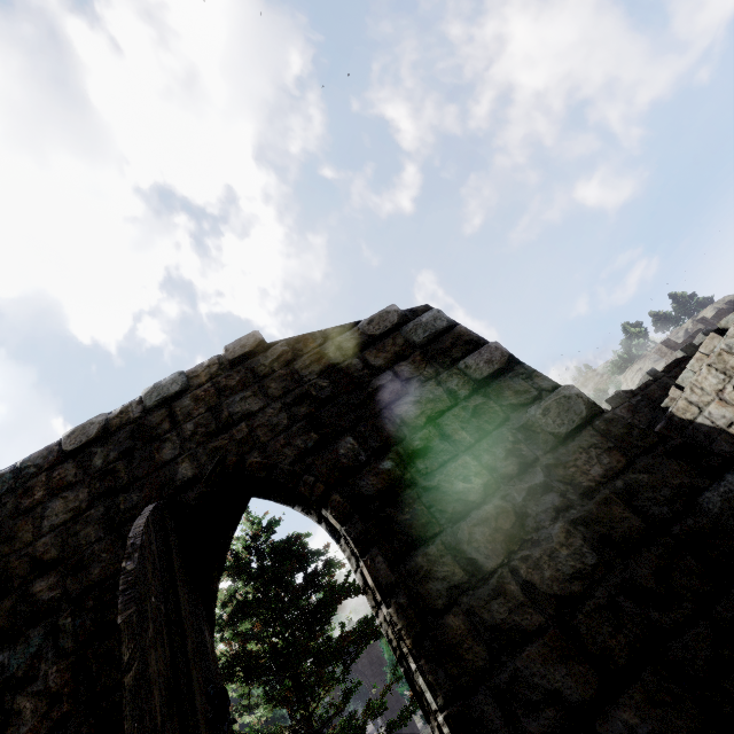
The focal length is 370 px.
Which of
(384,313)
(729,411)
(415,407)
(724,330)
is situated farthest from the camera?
(729,411)

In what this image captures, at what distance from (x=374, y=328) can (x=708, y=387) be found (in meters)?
7.70

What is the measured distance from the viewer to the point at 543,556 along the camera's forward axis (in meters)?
2.98

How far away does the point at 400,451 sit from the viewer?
3832 mm

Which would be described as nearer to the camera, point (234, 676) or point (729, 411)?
point (729, 411)

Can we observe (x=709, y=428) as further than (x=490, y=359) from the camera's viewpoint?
Yes

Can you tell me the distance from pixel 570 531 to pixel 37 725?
4659mm

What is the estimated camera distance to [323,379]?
15.4ft

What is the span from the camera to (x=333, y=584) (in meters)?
8.85

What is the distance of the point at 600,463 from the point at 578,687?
1692 millimetres

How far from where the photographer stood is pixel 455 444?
3.75 meters

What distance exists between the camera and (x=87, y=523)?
410 centimetres

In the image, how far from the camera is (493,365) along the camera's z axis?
13.8 ft

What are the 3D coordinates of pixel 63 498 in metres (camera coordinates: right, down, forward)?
(-3.63, 1.57, 4.39)

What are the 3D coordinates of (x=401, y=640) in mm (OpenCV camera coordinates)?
(274, 2141, 2873)

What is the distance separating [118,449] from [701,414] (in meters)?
11.3

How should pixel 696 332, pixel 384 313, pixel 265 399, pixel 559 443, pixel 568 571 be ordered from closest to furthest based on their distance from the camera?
pixel 568 571, pixel 559 443, pixel 265 399, pixel 384 313, pixel 696 332

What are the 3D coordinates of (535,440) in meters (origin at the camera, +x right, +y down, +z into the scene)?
(1.65, 0.72, 3.60)

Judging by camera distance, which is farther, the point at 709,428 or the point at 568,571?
the point at 709,428

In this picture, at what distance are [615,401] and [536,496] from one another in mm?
8813

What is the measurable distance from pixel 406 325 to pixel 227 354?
2.59 metres

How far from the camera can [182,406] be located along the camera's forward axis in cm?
491

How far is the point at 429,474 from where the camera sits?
3.62 metres
